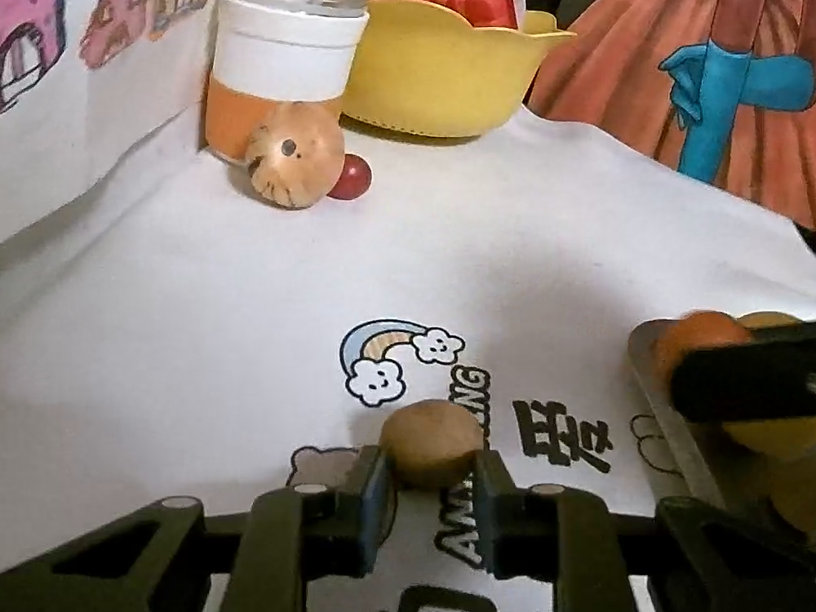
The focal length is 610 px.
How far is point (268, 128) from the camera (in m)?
0.273
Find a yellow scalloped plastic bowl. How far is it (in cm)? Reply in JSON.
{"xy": [430, 73], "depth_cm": 36.0}
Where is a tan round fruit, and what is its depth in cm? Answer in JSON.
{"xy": [430, 442], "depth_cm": 16.2}
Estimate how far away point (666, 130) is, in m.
0.792
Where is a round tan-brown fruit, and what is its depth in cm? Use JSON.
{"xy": [294, 155], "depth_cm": 27.1}
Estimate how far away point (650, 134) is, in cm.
79.7
